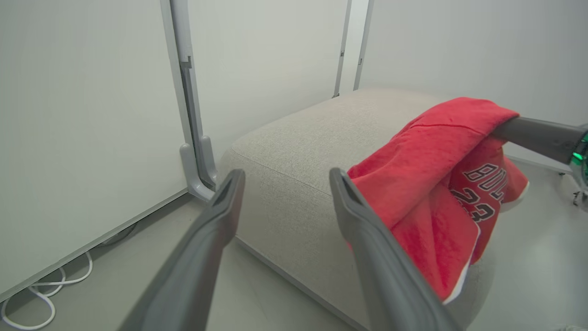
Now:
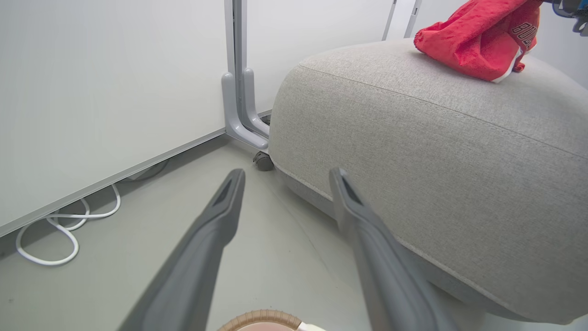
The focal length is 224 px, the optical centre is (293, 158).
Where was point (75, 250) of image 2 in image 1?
[52, 314]
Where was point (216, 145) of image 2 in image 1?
[181, 202]
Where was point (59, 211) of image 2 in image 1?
[40, 280]
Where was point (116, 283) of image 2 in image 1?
out of view
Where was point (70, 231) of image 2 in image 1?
[49, 297]
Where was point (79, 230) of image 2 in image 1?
[55, 296]
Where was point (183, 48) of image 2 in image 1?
[141, 135]
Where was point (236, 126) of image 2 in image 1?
[196, 185]
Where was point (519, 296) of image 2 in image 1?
out of view
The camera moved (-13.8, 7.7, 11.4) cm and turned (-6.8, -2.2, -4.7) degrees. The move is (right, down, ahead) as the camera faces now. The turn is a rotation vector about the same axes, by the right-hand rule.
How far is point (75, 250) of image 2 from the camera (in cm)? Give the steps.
In image 1: (52, 314)
Lens distortion: too large to triangulate
Depth ≈ 41.7 cm
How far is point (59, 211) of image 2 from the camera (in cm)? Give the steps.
In image 1: (40, 280)
Lens distortion: too large to triangulate
Depth ≈ 47.3 cm
